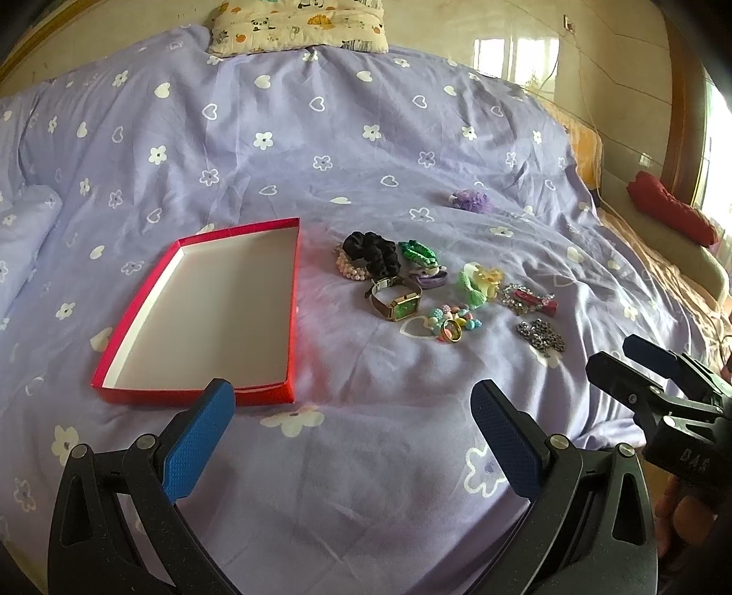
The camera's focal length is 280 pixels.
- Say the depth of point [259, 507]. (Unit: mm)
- 118 mm
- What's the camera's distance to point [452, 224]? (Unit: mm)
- 436 mm
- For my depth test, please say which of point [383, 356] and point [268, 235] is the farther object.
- point [268, 235]
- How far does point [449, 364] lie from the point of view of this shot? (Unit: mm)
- 223 mm
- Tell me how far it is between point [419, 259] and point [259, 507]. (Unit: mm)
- 287 mm
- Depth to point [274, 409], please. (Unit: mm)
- 191 mm
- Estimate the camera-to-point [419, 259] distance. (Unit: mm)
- 317 mm
